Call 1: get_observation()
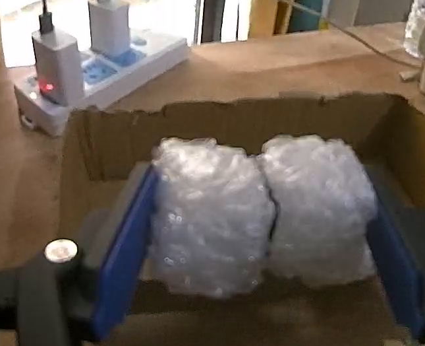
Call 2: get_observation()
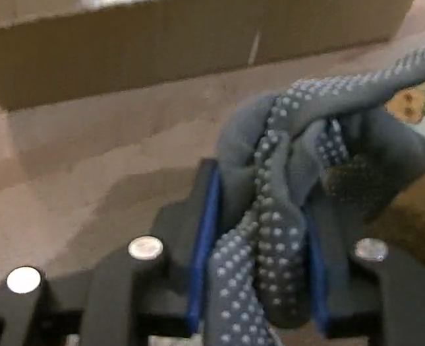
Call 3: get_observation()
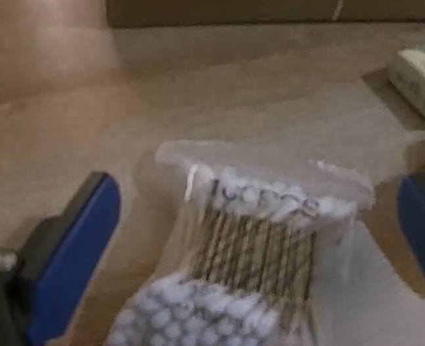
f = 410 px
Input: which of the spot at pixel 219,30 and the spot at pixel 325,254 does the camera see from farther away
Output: spot at pixel 219,30
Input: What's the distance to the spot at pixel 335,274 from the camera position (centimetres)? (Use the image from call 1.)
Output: 11.8
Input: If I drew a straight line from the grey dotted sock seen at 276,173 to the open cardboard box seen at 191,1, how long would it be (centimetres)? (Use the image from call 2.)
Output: 9.8
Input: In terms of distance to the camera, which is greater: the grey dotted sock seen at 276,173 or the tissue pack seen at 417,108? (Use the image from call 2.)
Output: tissue pack
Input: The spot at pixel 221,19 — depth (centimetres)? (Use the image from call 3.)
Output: 23.0
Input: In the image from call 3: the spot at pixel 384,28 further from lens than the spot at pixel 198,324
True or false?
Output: true
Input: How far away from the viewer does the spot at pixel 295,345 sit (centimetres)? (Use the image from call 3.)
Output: 10.5
